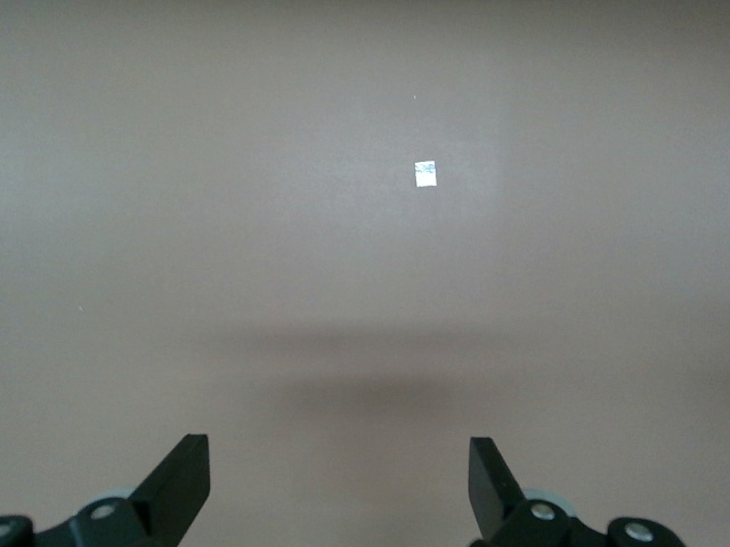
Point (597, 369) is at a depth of 55.1 centimetres.
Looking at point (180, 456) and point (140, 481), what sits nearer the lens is point (180, 456).
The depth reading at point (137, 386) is 57.3 centimetres.
